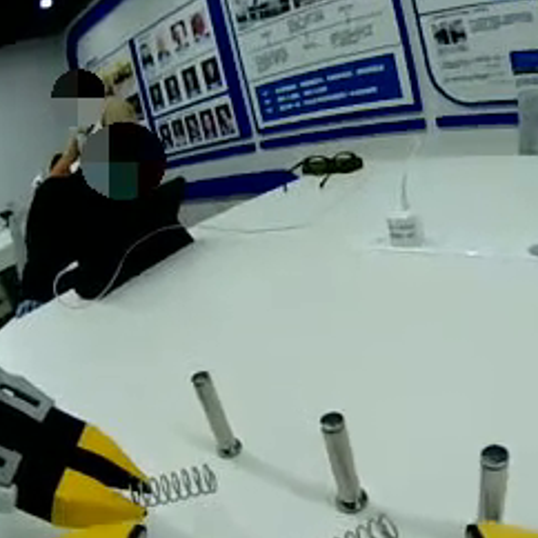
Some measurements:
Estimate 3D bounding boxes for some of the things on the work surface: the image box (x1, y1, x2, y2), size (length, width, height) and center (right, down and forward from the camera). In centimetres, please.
1. metal pin: [478, 445, 509, 522], [1.1, 0.7, 5.7], [9.1, 9.7, 15.9] cm
2. metal pin: [320, 411, 369, 514], [1.3, 0.9, 5.6], [3.5, 9.6, 20.7] cm

